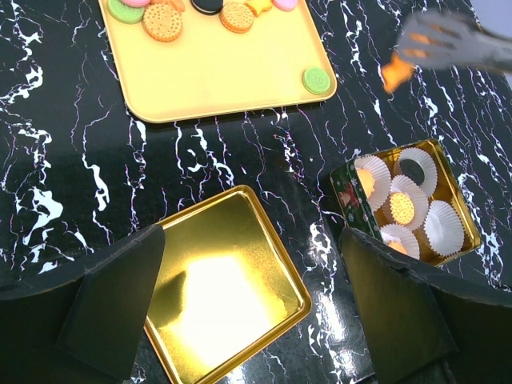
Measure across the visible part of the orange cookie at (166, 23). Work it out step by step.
Real span: about 4.9 cm
Opposite edges: (142, 23), (182, 23)
Apparent span = 182 - 142 = 40 px
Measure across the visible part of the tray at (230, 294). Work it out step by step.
Real span: about 17.8 cm
Opposite edges: (174, 214), (249, 356)
Apparent span = sqrt((249 - 174)^2 + (356 - 214)^2) = 161 px
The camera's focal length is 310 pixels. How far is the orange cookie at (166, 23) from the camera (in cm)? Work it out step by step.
Depth = focal length * real span / apparent span = 310 * 4.9 / 40 = 38.0 cm
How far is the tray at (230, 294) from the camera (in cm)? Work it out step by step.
Depth = focal length * real span / apparent span = 310 * 17.8 / 161 = 34.3 cm
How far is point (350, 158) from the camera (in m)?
0.464
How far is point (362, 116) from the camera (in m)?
0.494
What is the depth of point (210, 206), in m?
0.372
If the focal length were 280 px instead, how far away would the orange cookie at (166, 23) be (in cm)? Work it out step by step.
Depth = focal length * real span / apparent span = 280 * 4.9 / 40 = 34.3 cm
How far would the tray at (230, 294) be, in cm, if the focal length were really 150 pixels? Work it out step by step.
Depth = focal length * real span / apparent span = 150 * 17.8 / 161 = 16.6 cm
